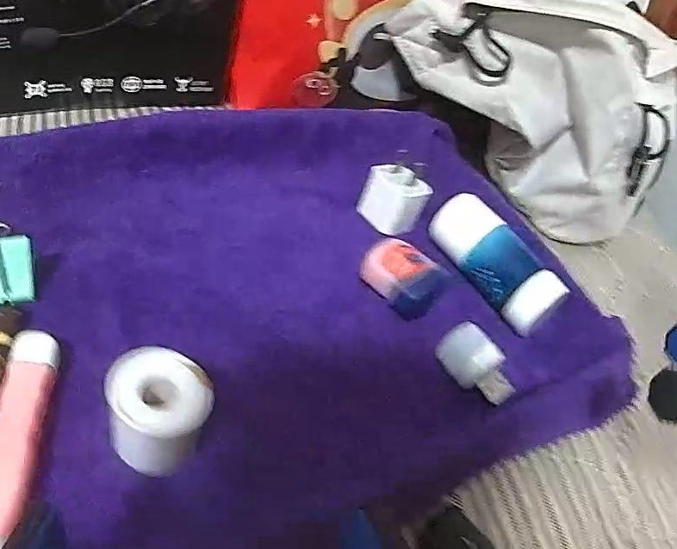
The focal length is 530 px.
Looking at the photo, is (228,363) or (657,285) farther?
(657,285)

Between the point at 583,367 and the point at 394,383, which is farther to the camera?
the point at 583,367

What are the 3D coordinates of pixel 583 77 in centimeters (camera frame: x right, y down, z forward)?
(16.4, -13.2, 30.2)

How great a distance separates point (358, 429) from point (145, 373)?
86 mm

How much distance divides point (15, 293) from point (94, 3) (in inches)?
7.66

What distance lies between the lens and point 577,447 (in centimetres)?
23.4

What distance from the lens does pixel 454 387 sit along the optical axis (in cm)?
22.7

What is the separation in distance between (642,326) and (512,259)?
0.163 meters

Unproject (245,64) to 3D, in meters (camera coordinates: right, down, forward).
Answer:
(-0.055, -0.145, 0.338)

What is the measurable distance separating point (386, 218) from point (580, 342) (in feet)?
0.400

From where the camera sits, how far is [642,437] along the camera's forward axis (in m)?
0.259

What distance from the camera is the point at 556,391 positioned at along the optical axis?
201mm

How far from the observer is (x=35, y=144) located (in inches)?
8.52

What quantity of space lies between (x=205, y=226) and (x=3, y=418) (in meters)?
0.137

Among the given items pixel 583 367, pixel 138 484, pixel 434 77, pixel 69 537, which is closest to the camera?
pixel 69 537

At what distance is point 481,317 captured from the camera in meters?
0.269

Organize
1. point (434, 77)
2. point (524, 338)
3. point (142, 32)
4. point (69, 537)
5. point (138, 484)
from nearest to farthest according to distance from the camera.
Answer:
point (69, 537), point (138, 484), point (524, 338), point (142, 32), point (434, 77)

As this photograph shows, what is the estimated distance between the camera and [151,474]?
0.154 metres

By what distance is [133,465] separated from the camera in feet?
0.498

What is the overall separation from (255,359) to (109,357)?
5.6 centimetres

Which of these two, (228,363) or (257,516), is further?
(228,363)

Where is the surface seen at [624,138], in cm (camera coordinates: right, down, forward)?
(19.7, -9.9, 31.4)

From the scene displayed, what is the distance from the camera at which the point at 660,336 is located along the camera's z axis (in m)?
0.347
